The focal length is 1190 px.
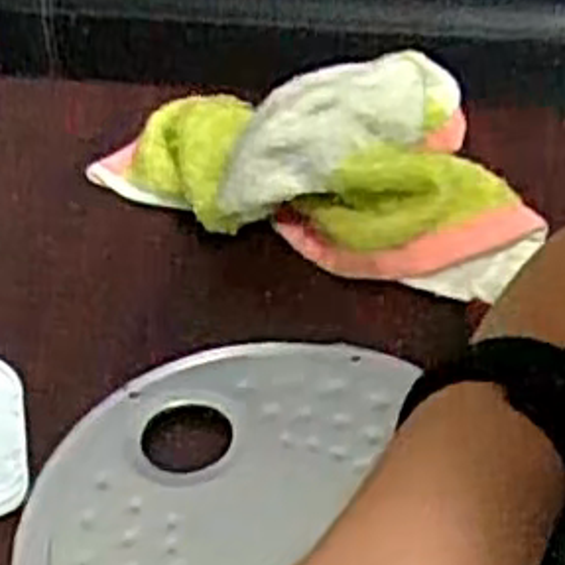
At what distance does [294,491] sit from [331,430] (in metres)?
0.030

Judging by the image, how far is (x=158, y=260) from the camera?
1.939 ft

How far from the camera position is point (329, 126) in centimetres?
50.0

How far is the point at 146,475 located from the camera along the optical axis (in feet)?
1.418

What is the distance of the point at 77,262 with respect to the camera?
2.017 ft

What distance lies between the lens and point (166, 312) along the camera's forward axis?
0.613 metres

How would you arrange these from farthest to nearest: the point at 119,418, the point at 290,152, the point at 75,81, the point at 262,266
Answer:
the point at 75,81 → the point at 262,266 → the point at 290,152 → the point at 119,418

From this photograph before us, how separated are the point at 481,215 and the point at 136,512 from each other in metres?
0.195

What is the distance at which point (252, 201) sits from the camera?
51.2 cm

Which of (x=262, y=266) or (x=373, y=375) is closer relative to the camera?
(x=373, y=375)

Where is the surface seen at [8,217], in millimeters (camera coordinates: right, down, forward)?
(-137, -32, 602)

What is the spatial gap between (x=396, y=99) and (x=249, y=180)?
3.17 inches

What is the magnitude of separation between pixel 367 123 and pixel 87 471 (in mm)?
194

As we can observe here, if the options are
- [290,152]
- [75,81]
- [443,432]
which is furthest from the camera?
[75,81]

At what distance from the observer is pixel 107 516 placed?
41.8 centimetres

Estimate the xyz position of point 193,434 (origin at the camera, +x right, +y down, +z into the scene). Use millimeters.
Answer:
(-33, 57, 447)

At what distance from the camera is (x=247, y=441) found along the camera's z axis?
1.456ft

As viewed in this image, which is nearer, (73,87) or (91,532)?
(91,532)

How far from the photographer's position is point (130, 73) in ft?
2.159

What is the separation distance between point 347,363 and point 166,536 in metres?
0.108

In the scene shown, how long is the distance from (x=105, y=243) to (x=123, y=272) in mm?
19

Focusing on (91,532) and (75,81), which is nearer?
(91,532)

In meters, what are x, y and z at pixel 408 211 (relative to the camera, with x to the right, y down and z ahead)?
(0.053, -0.030, 0.498)
